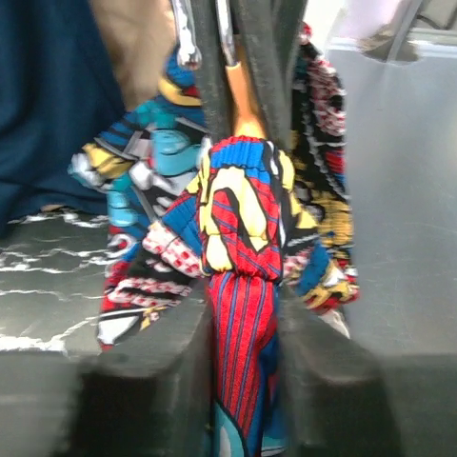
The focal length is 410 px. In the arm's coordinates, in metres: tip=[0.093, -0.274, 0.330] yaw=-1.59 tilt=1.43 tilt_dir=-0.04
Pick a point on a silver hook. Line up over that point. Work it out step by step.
Silver hook: at (188, 57)
Where the gripper would land: (205, 411)
Error right in the picture: about -0.024 m
Error up in the picture: about 0.043 m
Picture right, in the arm's axes = (cos(yaw), sin(yaw)) = (cos(-1.59), sin(-1.59)) = (-0.019, -1.000)
Picture up, in the arm's axes = (-sin(yaw), cos(yaw)) = (1.000, -0.019)
Move = error right * picture right + error up * picture up = -0.024 * (-0.019, -1.000) + 0.043 * (1.000, -0.019) = (0.043, 0.023) m
Target = tip + move = (0.093, -0.274) + (0.043, 0.023) = (0.136, -0.251) m
Length of the move = sqrt(0.043^2 + 0.023^2) = 0.049 m
Lined up before the move (within 0.02 m)? 0.049 >= 0.02, so no
